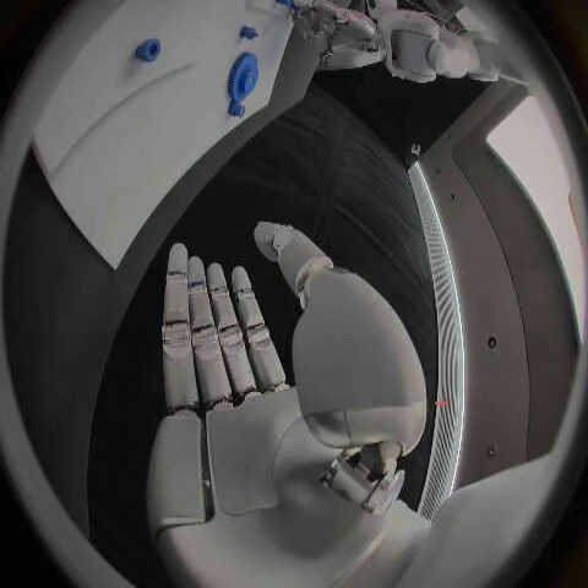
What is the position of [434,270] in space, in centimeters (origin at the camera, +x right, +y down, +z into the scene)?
(160.7, -20.5, 140.3)

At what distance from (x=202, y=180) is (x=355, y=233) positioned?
0.939 meters

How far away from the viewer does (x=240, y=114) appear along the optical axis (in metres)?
0.187

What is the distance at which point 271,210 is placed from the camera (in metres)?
0.769

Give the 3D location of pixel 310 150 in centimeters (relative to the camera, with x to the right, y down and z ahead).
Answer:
(15.4, -84.1, 102.9)

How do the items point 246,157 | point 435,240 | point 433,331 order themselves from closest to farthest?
point 246,157 < point 433,331 < point 435,240

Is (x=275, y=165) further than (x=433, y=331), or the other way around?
(x=433, y=331)

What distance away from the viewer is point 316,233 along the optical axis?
2.758 ft

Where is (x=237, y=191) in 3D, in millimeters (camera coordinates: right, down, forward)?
(-255, -394, 717)

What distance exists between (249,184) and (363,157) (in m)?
1.330

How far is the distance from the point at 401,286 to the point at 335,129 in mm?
1366

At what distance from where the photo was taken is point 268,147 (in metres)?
0.876

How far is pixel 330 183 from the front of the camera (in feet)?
3.292

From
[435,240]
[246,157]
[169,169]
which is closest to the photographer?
[169,169]

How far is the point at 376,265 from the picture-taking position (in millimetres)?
978

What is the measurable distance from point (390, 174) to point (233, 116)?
83.98 inches

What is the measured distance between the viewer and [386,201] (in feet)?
4.275

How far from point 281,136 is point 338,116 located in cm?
116.7

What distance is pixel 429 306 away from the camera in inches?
47.25

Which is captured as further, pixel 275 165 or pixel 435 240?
pixel 435 240

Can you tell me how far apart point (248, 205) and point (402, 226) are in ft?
4.701

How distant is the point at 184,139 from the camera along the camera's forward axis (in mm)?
136

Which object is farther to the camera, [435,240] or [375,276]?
[435,240]
